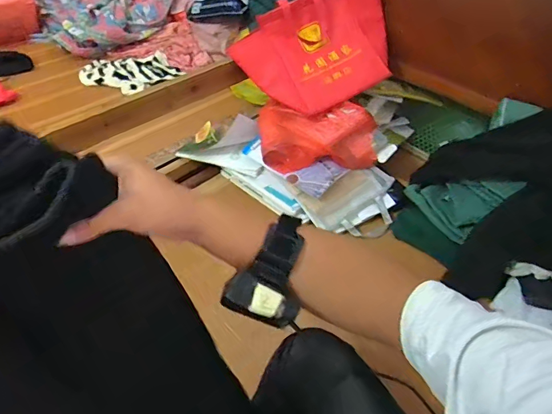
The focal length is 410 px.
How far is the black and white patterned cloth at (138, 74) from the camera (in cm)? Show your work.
Endpoints: (81, 83), (183, 70)
Real size ≈ 37.0 cm
Size in pixels = √((183 - 81)² + (83 - 70)²) = 103 px
Depth = focal length · real size / size in pixels = 410 · 37.0 / 103 = 147.3 cm
